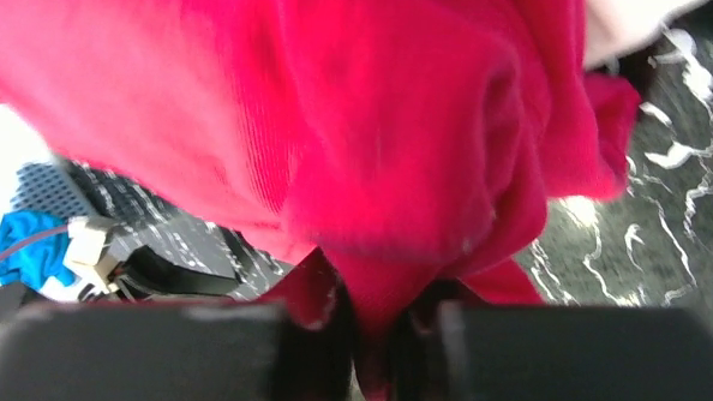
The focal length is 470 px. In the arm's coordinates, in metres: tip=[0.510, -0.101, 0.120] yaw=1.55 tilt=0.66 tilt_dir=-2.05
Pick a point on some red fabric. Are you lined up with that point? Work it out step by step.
Red fabric: pixel (328, 53)
Spot straight below the gripper: (505, 89)
Error right in the picture ≈ 0.010 m (measured in the arm's xy plane; from this camera angle, the point appears left of the landing spot)
Error up in the picture ≈ 0.066 m
Picture right, in the arm's axes = (cos(yaw), sin(yaw)) = (cos(1.55), sin(1.55)) = (0.021, 1.000)
Picture up, in the arm's axes = (-sin(yaw), cos(yaw)) = (-1.000, 0.021)
Move = error right · picture right + error up · picture up = 0.010 · (0.021, 1.000) + 0.066 · (-1.000, 0.021) = (-0.066, 0.011) m
Goal = tip + move = (0.510, -0.101) + (-0.066, 0.011) = (0.444, -0.090) m
Length of the move = √((-0.066)² + 0.011²) = 0.067 m
Lined up (within 0.02 m)? 0.067 ≥ 0.02, so no
